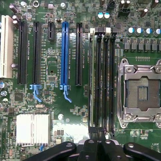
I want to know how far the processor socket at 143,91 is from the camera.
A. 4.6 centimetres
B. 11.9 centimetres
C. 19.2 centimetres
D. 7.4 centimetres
C. 19.2 centimetres
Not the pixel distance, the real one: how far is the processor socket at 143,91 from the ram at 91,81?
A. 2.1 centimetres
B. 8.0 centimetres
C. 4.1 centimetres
B. 8.0 centimetres
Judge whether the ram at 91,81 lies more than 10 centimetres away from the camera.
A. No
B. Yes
B. Yes
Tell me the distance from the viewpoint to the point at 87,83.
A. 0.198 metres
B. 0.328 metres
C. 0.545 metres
A. 0.198 metres
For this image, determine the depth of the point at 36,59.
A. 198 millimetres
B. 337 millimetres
A. 198 millimetres
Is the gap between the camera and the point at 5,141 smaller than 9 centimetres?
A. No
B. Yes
A. No
